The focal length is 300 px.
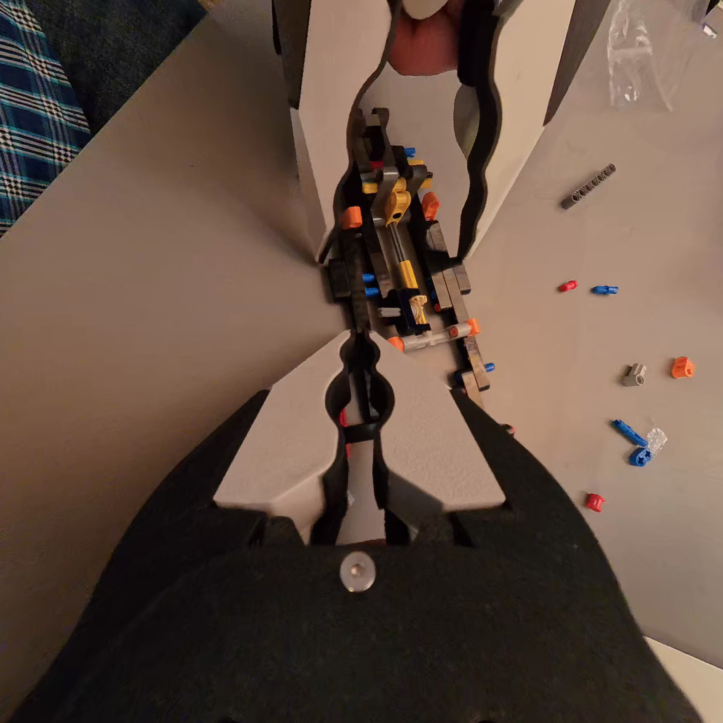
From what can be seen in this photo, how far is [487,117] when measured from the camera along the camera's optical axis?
0.410 ft

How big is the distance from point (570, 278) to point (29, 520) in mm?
310

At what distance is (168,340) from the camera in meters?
0.141

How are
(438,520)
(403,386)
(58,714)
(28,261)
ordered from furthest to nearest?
(28,261)
(403,386)
(438,520)
(58,714)

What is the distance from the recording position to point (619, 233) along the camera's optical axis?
22.5cm

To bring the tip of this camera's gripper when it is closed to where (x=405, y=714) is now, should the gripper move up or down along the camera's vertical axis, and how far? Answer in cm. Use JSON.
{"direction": "down", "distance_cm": 5.7}

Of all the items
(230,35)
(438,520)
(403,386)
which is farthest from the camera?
(230,35)

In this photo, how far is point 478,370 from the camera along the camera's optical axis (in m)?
0.170

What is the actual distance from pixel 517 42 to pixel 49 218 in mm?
202

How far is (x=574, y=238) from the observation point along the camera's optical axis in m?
0.213

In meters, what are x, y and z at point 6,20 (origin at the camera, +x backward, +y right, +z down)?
(-0.139, -0.163, -0.157)

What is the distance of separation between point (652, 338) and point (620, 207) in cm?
10.2

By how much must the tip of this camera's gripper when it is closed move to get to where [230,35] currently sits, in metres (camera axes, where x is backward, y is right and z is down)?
(-0.021, -0.075, -0.171)

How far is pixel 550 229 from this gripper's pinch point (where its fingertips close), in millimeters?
161

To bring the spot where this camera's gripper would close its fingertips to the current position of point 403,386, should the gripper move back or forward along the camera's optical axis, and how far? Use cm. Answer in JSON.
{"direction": "back", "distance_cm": 5.6}

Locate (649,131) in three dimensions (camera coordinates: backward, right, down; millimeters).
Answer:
(-252, 240, -191)

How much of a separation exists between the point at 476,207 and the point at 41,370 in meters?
0.205

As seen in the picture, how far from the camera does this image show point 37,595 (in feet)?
0.379

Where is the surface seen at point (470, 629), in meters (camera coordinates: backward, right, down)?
(-0.043, 0.016, 0.038)

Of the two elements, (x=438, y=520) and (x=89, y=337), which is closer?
(x=438, y=520)

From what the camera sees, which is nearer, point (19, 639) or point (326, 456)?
point (326, 456)

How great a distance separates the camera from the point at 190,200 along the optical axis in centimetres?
15.4

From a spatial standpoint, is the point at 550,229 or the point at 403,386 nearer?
the point at 403,386

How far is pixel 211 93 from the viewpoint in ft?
0.542

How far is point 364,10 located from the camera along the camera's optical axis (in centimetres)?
9.2

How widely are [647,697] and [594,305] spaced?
223 millimetres

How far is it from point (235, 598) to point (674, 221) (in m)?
0.364
